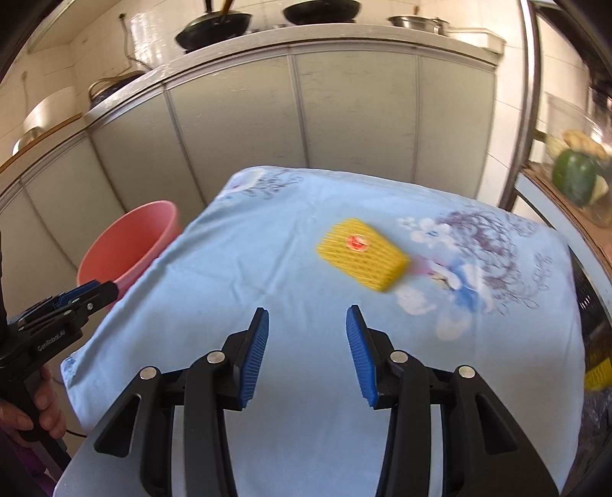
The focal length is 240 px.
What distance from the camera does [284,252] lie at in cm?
24.9

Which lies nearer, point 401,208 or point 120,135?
point 401,208

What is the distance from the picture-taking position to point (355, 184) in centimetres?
30.3

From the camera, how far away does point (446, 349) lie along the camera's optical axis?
0.151m

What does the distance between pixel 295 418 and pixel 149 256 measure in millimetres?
255

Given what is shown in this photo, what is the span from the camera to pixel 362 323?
0.336 feet

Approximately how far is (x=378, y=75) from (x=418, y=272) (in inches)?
25.96

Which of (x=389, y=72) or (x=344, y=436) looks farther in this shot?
(x=389, y=72)

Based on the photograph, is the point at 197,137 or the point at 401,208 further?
the point at 197,137

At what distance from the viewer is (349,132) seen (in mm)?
682

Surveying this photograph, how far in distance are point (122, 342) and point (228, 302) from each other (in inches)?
5.38

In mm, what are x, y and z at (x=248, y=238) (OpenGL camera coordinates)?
(-69, 17, -273)

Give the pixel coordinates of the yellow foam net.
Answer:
[362, 258]

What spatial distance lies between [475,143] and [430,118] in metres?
0.259

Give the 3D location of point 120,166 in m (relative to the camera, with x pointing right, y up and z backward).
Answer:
(-0.699, 0.325, -0.639)

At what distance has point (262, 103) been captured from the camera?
594 mm

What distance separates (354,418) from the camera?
0.424ft

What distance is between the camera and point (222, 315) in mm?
202
